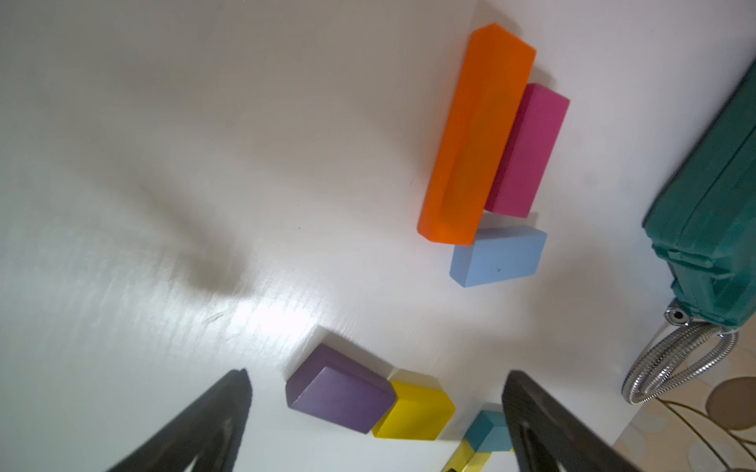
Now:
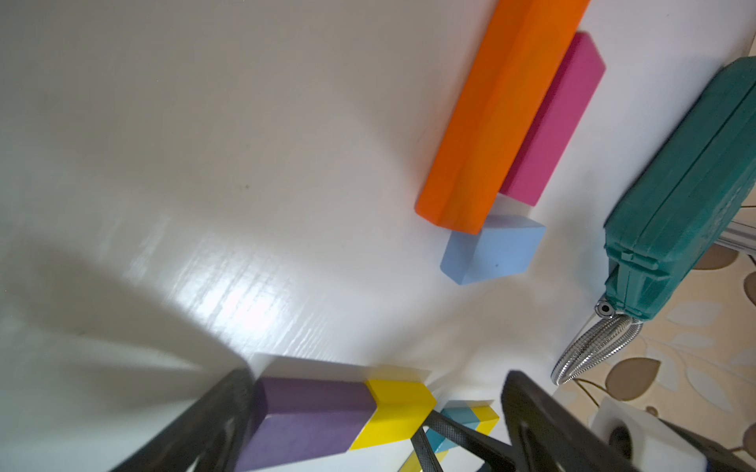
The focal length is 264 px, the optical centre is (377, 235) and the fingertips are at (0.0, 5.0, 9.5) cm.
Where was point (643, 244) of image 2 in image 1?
[685, 241]
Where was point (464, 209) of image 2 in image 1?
[453, 225]
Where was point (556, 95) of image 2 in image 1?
[521, 133]
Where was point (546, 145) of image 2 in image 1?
[522, 170]
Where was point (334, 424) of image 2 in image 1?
[366, 398]
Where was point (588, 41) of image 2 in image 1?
[542, 88]
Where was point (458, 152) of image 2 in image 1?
[441, 187]
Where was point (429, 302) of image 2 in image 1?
[444, 305]
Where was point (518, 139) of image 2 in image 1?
[491, 171]
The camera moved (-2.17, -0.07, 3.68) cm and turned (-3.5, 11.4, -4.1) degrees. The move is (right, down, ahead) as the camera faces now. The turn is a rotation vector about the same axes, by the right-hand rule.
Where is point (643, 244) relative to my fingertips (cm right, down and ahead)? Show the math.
In image 1: (685, 241)
Lens distortion: small
Corrected for the turn = (685, 241) rotated by (3.5, -11.4, 4.1) degrees = (582, 242)
Shift in x = 582 − 643 = -61 px
Pixels from centre = 582 − 377 = 205 px
Depth = (focal length × move right − pixels from centre × move ahead) / shift = (264 × (-2.17) − 205 × 3.68) / (-61) = (-572.88 − 754.4) / (-61) = -1327.28 / (-61) = 21.8 cm
Right of the camera = (x − centre x) × depth / focal length = (643 − 377) × 21.8 / 264 = 22.0 cm
Down from the camera = (y − centre y) × depth / focal length = (244 − 235) × 21.8 / 264 = 0.7 cm
Offset = (right, down, depth) − fingertips = (22.0, 0.7, 21.8) − (0.0, 5.0, 9.5) = (22.0, -4.3, 12.3) cm
Between the fingers? no
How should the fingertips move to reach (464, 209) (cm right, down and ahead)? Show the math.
In image 1: (453, 225)
Lens distortion: small
Corrected for the turn = (453, 225) rotated by (3.5, -11.4, 4.1) degrees = (400, 213)
Shift in x = 400 − 464 = -64 px
Pixels from centre = 400 − 377 = 23 px
Depth = (focal length × move right − pixels from centre × move ahead) / shift = (264 × (-2.17) − 23 × 3.68) / (-64) = (-572.88 − 84.64) / (-64) = -657.52 / (-64) = 10.3 cm
Right of the camera = (x − centre x) × depth / focal length = (464 − 377) × 10.3 / 264 = 3.4 cm
Down from the camera = (y − centre y) × depth / focal length = (209 − 235) × 10.3 / 264 = -1.0 cm
Offset = (right, down, depth) − fingertips = (3.4, -1.0, 10.3) − (0.0, 5.0, 9.5) = (3.4, -6.0, 0.8) cm
Between the fingers? no
